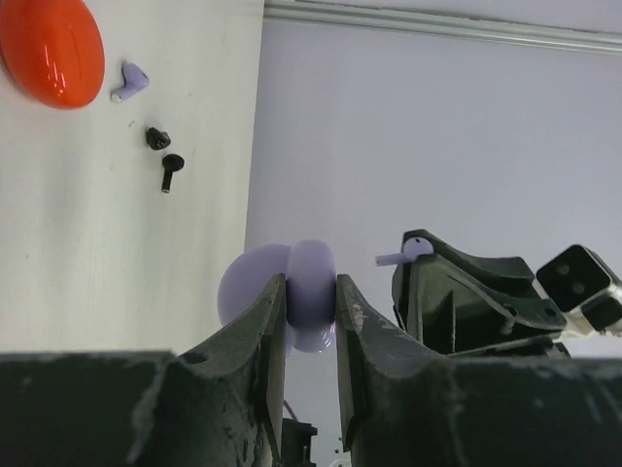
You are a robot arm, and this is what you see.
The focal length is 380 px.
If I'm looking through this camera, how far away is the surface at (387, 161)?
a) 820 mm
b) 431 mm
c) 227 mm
a
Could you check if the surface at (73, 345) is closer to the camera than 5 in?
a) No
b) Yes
a
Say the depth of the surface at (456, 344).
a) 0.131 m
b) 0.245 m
b
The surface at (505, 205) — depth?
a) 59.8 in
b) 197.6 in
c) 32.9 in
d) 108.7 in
c
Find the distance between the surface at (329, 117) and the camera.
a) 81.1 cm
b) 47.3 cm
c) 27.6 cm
a
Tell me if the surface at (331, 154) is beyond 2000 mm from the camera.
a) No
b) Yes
a
